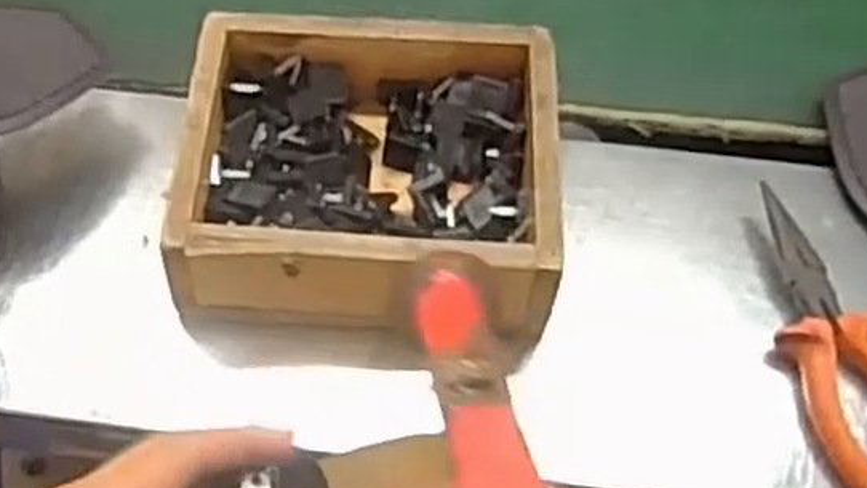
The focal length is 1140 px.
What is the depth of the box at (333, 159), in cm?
57.0
